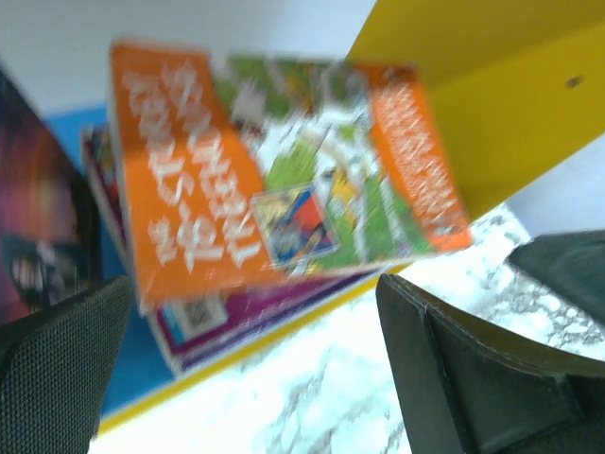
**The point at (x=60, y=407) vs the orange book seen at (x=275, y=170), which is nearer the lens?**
It looks like the point at (x=60, y=407) is nearer.

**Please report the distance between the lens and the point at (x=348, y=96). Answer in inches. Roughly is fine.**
Roughly 10in.

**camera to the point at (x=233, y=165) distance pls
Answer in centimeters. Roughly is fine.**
It's 21cm away.

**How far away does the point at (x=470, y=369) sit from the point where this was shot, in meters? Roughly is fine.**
Approximately 0.08m.

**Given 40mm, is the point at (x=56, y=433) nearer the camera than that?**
No.

